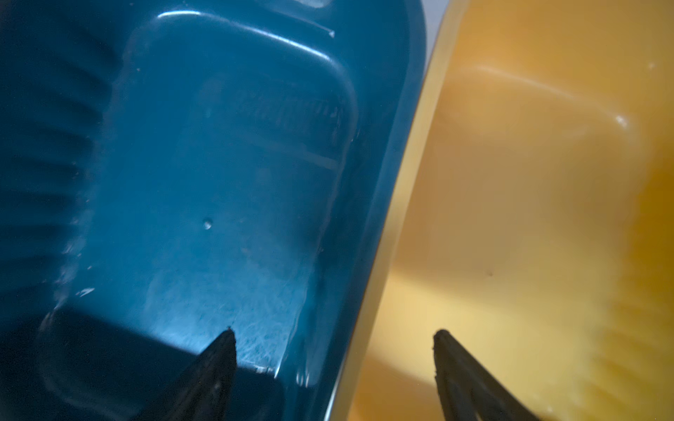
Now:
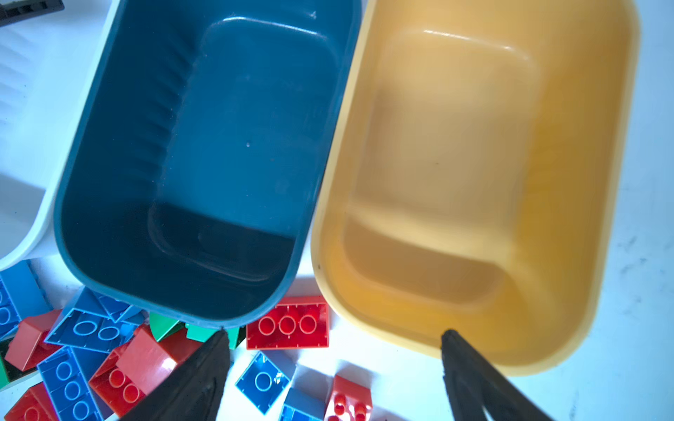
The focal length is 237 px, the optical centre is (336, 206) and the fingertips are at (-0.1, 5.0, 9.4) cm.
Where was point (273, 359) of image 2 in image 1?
out of view
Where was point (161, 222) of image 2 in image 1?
[63, 341]
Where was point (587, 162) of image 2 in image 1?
out of view
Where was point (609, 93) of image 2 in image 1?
out of view
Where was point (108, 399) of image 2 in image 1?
out of view
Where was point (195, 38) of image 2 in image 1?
[115, 39]
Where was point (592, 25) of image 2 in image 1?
out of view
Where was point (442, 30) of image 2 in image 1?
[514, 72]
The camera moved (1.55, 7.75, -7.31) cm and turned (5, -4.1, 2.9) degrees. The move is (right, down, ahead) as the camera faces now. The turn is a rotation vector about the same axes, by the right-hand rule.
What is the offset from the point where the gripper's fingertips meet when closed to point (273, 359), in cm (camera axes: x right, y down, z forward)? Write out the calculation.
Same point in image 1: out of view, so can't triangulate
Depth ≈ 19.1 cm
Right of the camera ≈ -5.0 cm
Down from the camera ≈ 11.6 cm
From the fingertips = (right, down, depth) - fingertips = (-5.0, 11.6, 19.1) - (-0.1, 5.0, 9.4) = (-4.9, 6.6, 9.7) cm
Would the fingertips close on that exact spot? no
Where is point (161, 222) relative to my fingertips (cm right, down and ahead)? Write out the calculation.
Same point in image 1: (63, 341)
Lens distortion: small
With the camera's turn undone = (63, 341) rotated by (-5, 4.1, -2.9) degrees = (93, 371)
Disparity in y = 371 - 222 = 149 px
Pixels from centre = 371 - 206 = 165 px
Depth = (focal length * move down - pixels from centre * move ahead) / disparity = (237 * 7.75 - 165 * (-7.31)) / 149 = (1836.75 - (-1206.15)) / 149 = 3042.9 / 149 = 20.4 cm
Right of the camera ≈ -15.1 cm
Down from the camera ≈ 1.2 cm
From the fingertips = (right, down, depth) - fingertips = (-15.1, 1.2, 20.4) - (-0.1, 5.0, 9.4) = (-15.0, -3.8, 11.0) cm
Would the fingertips close on that exact spot? no
